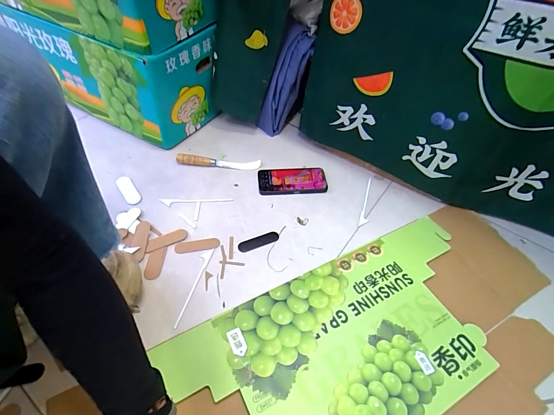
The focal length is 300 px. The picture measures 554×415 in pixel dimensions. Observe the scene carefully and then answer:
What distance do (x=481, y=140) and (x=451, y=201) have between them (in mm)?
170

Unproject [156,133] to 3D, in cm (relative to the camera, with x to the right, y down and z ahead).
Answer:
(-29.6, -18.2, 74.2)

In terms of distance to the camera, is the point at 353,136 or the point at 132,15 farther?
the point at 353,136

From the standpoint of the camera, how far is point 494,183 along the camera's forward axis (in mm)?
647

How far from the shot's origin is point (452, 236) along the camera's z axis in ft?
2.154

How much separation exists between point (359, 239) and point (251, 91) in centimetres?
45.2

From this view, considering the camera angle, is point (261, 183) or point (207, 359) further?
point (261, 183)

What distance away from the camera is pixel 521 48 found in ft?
1.524

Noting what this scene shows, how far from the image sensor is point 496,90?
519mm

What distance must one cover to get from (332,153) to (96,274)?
65.1cm

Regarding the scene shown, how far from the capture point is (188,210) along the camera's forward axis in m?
0.669

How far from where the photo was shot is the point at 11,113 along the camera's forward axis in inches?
9.25

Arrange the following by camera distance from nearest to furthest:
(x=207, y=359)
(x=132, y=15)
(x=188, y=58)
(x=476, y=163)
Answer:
(x=207, y=359) < (x=132, y=15) < (x=476, y=163) < (x=188, y=58)

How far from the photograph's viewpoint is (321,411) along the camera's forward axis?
43.1 cm

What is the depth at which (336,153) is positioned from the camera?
79.2cm

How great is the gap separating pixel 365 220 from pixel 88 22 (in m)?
0.716

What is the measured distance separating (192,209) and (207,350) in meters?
0.305

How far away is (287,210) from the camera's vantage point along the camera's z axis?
68.1cm

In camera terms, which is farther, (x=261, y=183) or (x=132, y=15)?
(x=261, y=183)

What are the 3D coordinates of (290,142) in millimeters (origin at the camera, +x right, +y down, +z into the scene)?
(37, -178, 830)

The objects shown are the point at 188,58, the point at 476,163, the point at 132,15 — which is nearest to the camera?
the point at 132,15

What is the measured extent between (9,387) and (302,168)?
2.166ft

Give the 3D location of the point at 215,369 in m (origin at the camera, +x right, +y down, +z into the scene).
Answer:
(-0.094, 0.248, 0.464)
